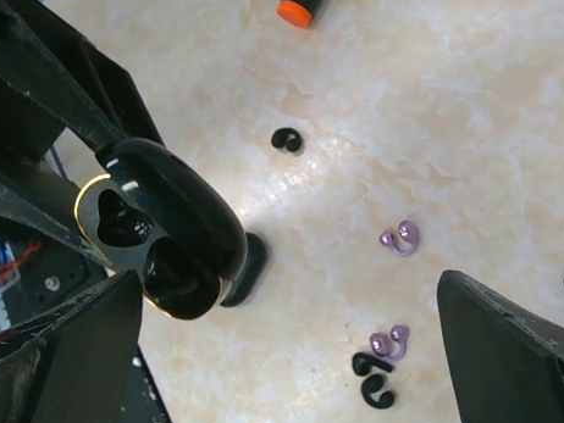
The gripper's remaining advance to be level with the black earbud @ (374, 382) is 7.7 cm.
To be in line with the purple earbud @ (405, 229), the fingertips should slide 8.4 cm to the right.
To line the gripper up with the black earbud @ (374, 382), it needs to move 5.7 cm to the right.
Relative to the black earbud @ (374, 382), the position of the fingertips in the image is higher.
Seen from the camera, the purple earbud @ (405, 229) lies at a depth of 41.6 cm.
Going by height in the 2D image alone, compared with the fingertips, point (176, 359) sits lower.
